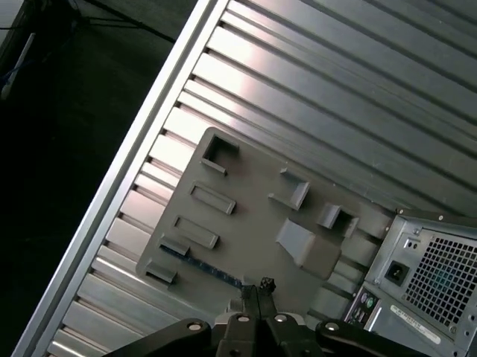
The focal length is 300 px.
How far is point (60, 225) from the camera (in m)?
1.212
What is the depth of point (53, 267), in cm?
120.8
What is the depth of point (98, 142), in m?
1.222
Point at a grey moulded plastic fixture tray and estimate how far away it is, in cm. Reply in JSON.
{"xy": [249, 216], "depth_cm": 36.9}
